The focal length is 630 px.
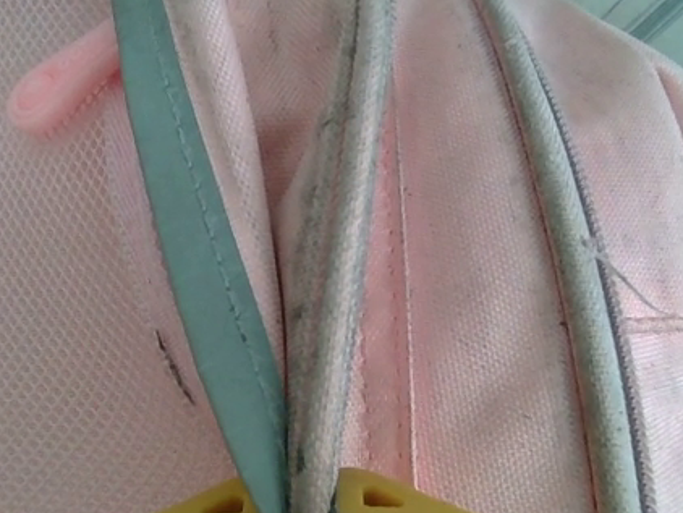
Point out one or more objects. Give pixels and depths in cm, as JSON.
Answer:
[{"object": "grey trim strip", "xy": [182, 240], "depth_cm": 8.3}]

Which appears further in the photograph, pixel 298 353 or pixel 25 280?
pixel 25 280

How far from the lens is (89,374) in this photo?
0.105 m

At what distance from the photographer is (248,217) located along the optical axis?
0.092 m

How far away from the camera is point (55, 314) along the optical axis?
0.350 ft

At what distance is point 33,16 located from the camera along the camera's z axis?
4.43 inches

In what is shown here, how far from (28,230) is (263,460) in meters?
0.065

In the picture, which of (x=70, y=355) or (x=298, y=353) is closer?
(x=298, y=353)

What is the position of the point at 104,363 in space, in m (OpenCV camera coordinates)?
(-0.041, 0.018, 0.106)

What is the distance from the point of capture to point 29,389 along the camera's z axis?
0.104 meters

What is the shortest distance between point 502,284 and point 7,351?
90 mm

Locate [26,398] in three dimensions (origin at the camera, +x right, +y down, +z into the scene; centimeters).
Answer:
(-5.4, 2.5, 10.4)

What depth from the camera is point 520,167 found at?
0.126m

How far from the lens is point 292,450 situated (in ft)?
0.259

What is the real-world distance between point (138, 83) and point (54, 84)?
2.7cm

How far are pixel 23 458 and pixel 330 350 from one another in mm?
60

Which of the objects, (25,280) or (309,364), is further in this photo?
(25,280)

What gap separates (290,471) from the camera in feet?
0.255
